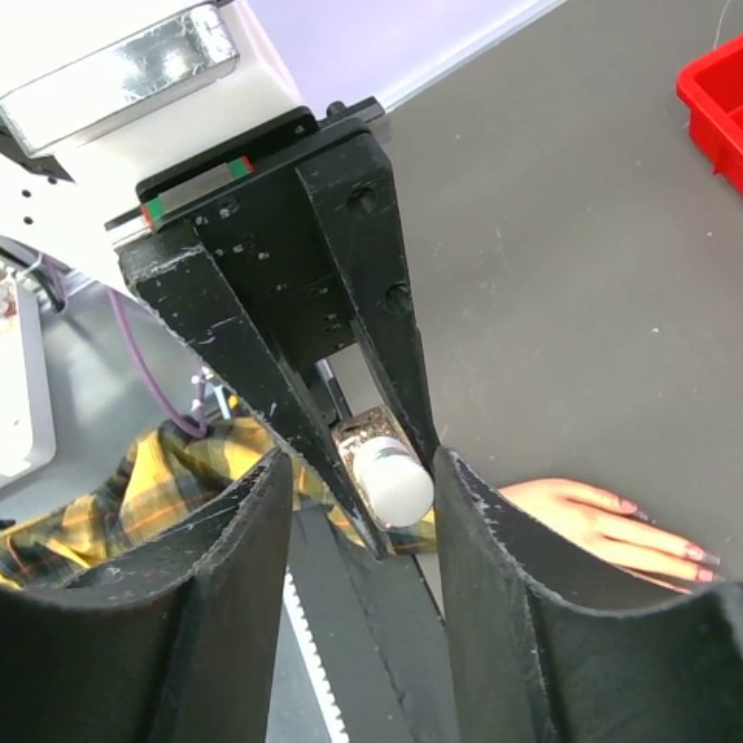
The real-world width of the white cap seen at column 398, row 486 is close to 1.8 centimeters.
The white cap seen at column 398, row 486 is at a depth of 17.0 centimeters.
